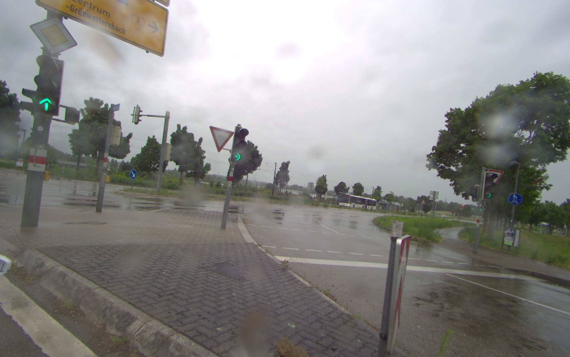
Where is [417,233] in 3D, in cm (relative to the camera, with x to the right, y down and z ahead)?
(736, 254, 1639)

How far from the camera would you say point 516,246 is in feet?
48.9

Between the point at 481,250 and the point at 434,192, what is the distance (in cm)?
1595

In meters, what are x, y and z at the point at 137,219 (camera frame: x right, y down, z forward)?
(-4.74, 0.99, 9.29)

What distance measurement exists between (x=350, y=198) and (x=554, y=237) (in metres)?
60.3

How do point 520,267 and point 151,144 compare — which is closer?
point 520,267

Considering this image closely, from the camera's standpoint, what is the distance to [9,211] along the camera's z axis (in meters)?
7.66

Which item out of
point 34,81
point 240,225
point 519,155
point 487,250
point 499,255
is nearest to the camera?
point 34,81

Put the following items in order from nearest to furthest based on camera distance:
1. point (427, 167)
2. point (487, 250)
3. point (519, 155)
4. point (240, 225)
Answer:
point (240, 225) < point (487, 250) < point (519, 155) < point (427, 167)

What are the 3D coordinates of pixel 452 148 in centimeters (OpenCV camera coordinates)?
(1025, -224, 1808)

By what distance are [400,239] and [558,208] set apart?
9058cm

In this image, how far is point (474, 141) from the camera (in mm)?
16358

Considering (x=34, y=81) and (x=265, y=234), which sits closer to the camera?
(x=34, y=81)

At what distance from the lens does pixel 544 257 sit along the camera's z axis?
48.3 feet

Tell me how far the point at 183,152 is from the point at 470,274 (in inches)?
1567

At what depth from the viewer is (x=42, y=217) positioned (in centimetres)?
727

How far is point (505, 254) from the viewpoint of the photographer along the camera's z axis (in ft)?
45.3

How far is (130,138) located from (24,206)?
106ft

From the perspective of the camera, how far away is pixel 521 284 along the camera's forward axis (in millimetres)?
7835

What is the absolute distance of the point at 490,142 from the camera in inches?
692

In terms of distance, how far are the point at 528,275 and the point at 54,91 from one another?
556 inches

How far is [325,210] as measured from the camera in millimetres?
32038

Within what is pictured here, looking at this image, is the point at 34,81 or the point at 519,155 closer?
the point at 34,81
